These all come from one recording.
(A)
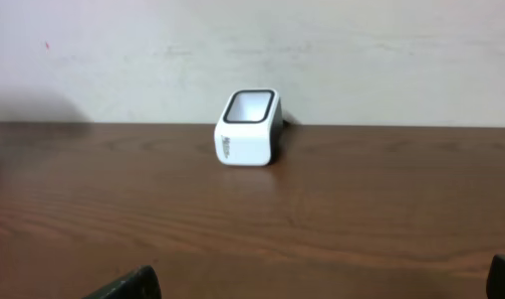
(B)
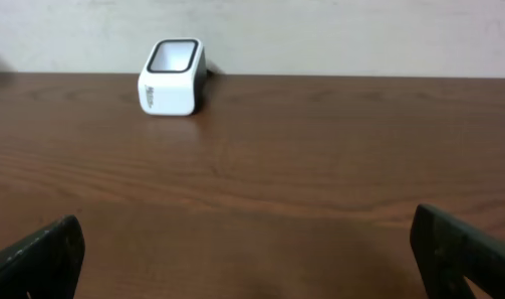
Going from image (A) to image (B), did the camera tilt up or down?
Down

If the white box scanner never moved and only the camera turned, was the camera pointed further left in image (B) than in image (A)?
No

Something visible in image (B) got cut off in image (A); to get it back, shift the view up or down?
Down

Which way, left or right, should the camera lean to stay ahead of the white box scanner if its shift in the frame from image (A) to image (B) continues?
Left

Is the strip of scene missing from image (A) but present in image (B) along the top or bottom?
Bottom

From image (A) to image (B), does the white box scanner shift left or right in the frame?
Left

